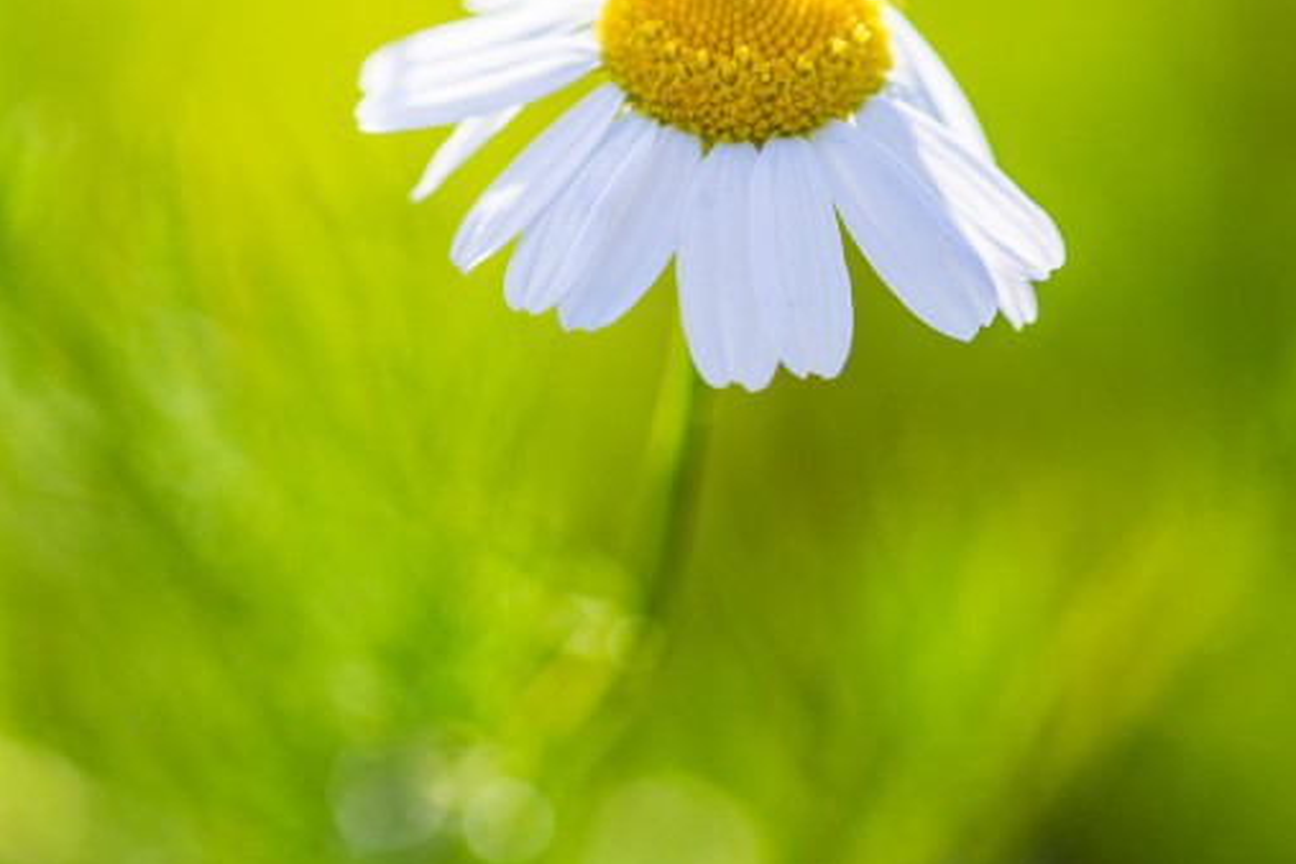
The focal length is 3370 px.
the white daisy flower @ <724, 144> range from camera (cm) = 7.9
